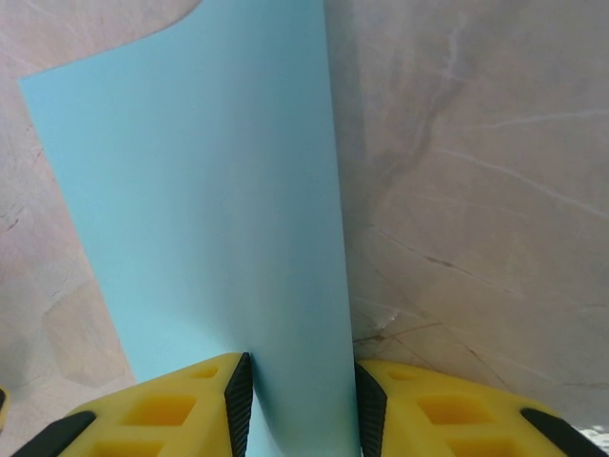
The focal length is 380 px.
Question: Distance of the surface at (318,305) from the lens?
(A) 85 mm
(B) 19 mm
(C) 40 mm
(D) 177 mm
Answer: A

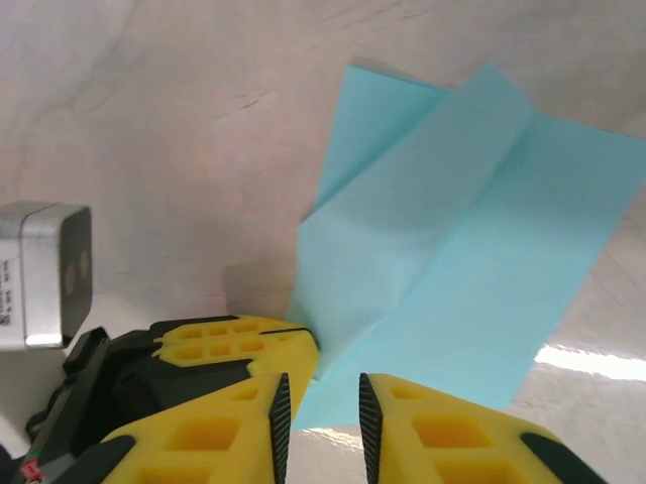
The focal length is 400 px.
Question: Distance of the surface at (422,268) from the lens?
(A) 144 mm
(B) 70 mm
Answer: A

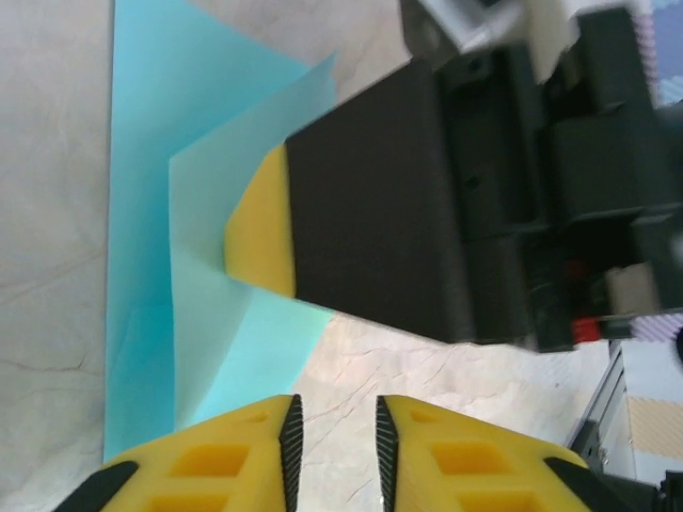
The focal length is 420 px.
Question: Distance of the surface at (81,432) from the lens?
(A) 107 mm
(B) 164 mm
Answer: A

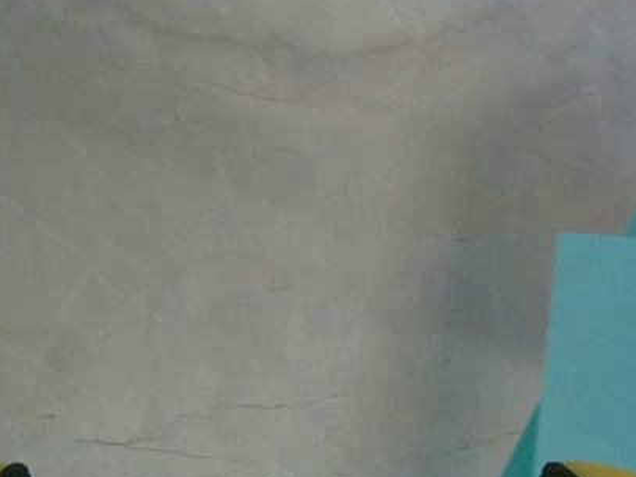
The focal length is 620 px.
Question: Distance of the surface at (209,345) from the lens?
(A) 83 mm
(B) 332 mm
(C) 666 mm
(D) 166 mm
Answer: D

